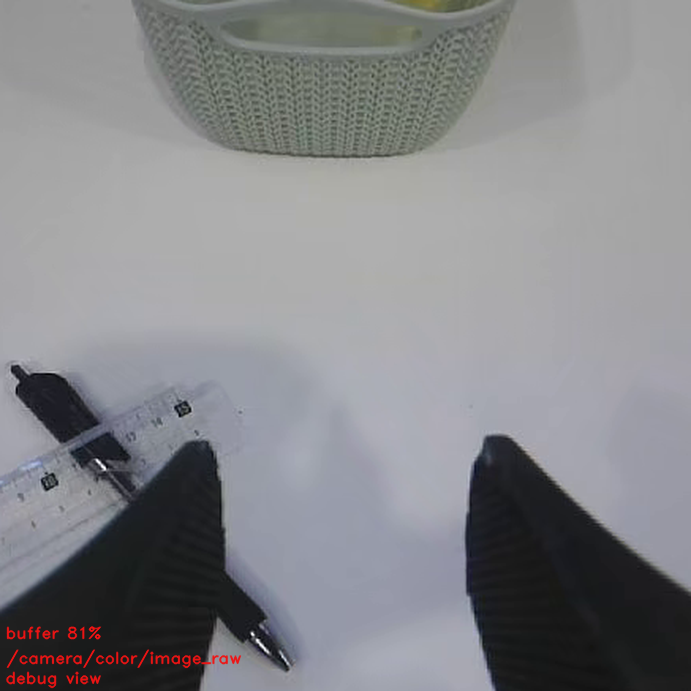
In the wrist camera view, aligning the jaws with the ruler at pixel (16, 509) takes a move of eleven centimetres to the left and ten centimetres down.
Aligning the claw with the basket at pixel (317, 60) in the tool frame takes one centimetre to the left and four centimetres up.
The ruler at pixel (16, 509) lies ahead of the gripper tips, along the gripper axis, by eleven centimetres.
